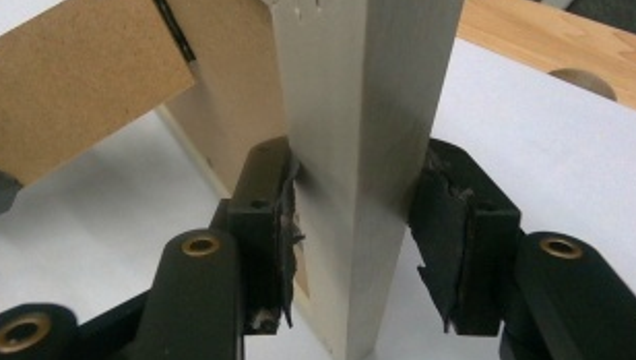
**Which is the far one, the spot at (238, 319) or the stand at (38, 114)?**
stand at (38, 114)

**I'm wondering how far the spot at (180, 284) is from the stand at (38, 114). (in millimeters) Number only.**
157

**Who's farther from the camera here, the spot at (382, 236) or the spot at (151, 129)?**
spot at (151, 129)

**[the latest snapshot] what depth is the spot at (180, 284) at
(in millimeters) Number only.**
61

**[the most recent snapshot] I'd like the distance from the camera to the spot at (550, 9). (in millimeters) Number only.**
366

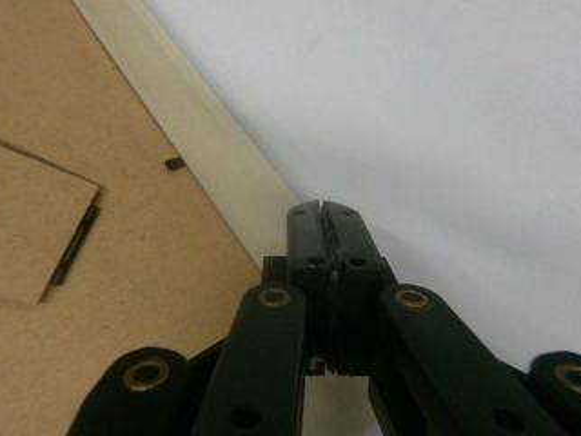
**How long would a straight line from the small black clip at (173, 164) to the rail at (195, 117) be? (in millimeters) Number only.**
24

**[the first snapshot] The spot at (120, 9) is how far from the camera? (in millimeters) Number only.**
170

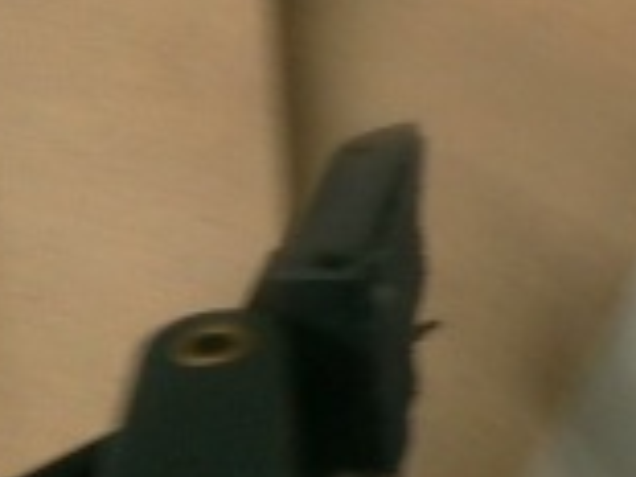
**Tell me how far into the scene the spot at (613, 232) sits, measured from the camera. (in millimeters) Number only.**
151

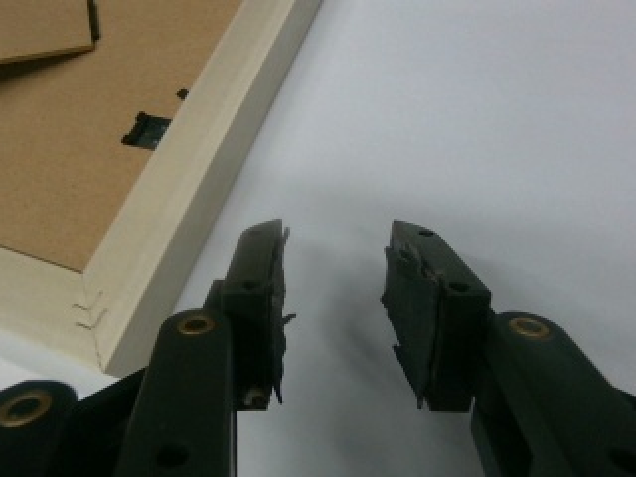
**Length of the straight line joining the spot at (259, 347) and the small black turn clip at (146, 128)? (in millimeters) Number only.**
112

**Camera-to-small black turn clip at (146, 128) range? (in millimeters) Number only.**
154

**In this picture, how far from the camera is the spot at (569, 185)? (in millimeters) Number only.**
137

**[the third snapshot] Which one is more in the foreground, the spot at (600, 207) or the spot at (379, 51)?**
spot at (600, 207)

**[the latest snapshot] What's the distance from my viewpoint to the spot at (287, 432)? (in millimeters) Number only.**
115

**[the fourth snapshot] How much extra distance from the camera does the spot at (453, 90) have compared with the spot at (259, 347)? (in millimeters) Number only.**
88

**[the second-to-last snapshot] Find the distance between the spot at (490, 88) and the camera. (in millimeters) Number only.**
170

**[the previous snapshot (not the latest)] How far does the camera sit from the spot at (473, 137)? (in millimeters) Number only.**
166

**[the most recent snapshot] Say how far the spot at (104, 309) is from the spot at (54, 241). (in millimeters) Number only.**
38

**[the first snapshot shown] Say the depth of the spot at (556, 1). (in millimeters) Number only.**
1252

